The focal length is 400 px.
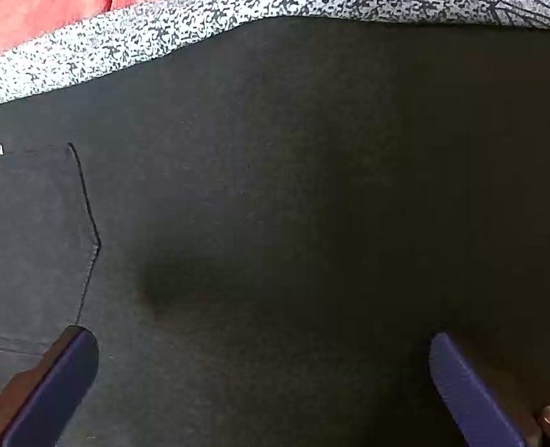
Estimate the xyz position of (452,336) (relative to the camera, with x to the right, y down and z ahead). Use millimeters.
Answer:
(47, 30, 95)

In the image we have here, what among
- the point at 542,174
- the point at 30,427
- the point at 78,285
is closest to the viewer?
the point at 30,427

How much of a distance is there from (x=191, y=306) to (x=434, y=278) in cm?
7.6

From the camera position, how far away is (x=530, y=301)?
0.332ft

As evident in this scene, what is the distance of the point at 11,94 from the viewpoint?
15.5cm

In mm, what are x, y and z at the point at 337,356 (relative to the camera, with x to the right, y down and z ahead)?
(18, 39, 111)

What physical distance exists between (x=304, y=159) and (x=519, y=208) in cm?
6.9

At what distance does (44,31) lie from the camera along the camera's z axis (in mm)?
208

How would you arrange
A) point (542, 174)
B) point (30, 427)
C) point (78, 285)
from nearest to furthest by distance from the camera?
point (30, 427) → point (542, 174) → point (78, 285)

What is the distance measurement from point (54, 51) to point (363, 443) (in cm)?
19.3

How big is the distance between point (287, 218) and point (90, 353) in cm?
7.4

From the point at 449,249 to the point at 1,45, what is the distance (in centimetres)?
29.3

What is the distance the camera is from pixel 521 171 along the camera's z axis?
0.10 metres

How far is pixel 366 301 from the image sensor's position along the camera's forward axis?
0.368ft

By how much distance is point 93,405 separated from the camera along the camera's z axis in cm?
13.1

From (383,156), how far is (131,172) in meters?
0.09

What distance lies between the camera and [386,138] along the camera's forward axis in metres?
0.12

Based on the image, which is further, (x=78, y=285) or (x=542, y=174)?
(x=78, y=285)

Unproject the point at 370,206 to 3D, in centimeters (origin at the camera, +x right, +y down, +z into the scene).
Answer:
(2.8, -0.5, 11.5)

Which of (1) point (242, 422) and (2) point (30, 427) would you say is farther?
(1) point (242, 422)

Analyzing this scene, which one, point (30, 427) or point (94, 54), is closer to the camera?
point (30, 427)

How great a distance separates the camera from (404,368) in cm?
10.5

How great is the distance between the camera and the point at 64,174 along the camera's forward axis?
14.7cm
